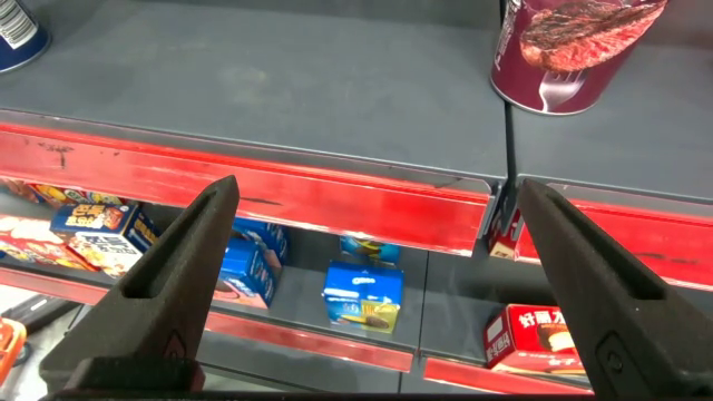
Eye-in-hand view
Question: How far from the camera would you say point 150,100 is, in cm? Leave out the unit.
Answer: 24.2

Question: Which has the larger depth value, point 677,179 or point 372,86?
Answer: point 372,86

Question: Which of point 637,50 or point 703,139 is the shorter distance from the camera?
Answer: point 703,139

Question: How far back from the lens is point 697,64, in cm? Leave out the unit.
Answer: 23.5

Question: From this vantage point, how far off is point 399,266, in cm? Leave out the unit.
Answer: 60.8

